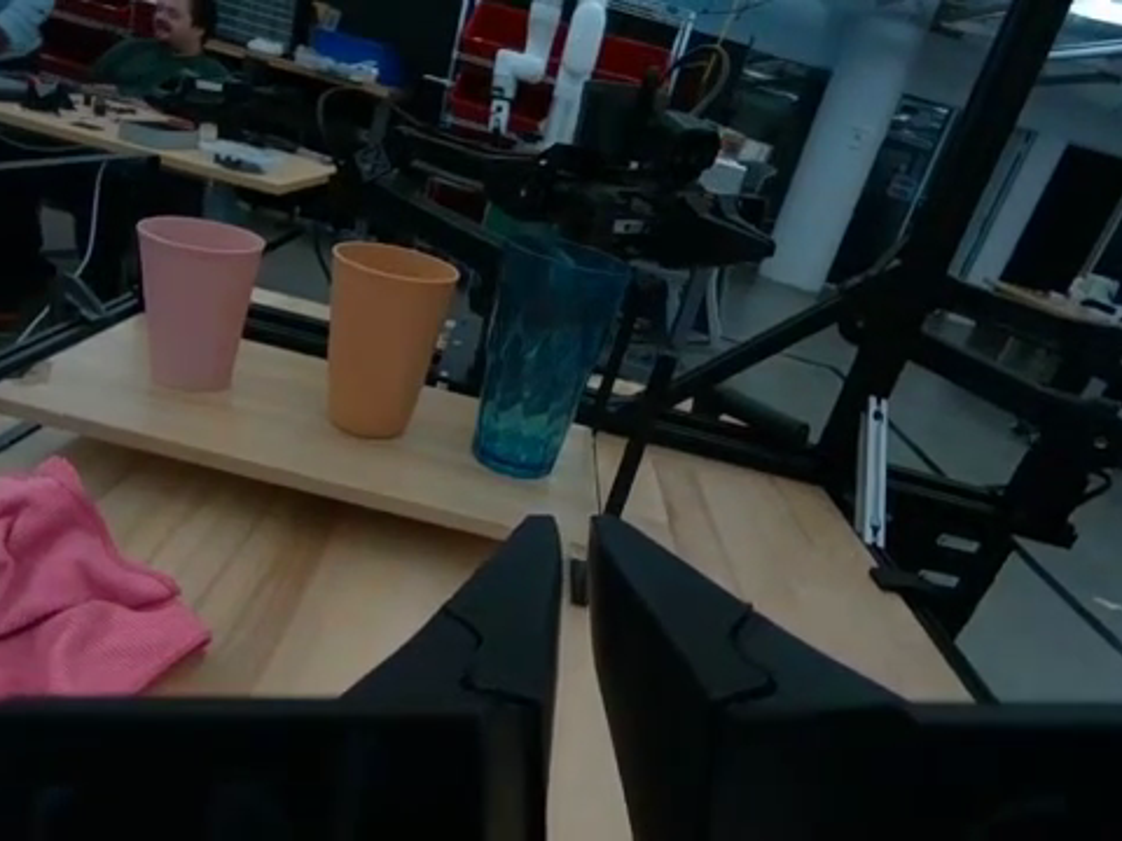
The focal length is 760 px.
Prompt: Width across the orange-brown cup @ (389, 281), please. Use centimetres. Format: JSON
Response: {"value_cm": 6.8}

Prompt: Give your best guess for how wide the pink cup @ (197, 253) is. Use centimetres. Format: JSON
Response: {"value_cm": 6.6}

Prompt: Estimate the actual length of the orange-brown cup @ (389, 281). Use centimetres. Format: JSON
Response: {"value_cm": 13.4}

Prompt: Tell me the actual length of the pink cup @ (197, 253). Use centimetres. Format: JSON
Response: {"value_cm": 12.5}

